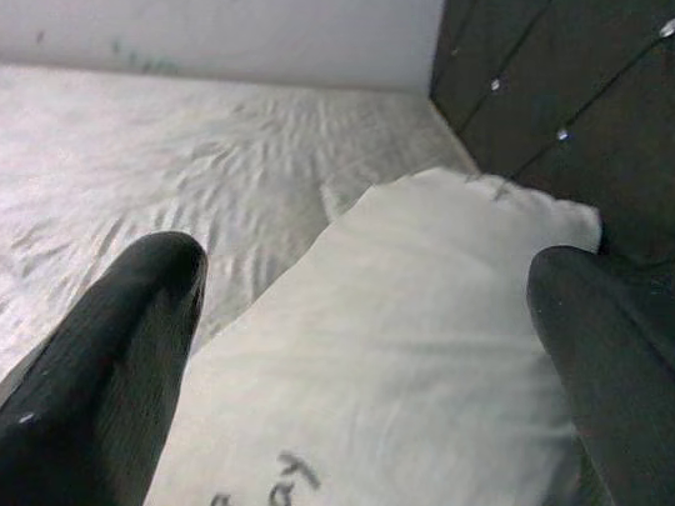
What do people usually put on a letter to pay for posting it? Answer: A postage stamp
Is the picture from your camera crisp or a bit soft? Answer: The picture is a bit soft and grainy, with fine detail blurred.
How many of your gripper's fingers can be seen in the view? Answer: Two
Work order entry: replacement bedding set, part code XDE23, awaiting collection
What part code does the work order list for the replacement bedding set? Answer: The part code listed is XDE23.
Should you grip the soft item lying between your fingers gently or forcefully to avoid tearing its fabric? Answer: Gently
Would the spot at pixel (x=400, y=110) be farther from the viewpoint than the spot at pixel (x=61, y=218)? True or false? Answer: true
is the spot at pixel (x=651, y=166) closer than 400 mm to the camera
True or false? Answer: false
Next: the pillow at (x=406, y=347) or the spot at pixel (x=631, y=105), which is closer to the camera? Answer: The pillow at (x=406, y=347) is the nearer one.
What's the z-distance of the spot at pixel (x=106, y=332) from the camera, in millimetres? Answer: Somewhere near 68 mm.
